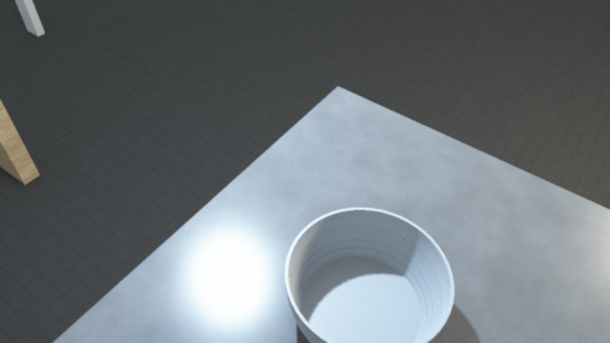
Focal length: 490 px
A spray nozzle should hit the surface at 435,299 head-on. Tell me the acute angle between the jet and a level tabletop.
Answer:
14 deg
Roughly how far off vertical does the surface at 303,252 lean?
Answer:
11 deg
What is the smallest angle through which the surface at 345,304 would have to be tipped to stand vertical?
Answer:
90 deg
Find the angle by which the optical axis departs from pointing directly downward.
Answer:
43 deg
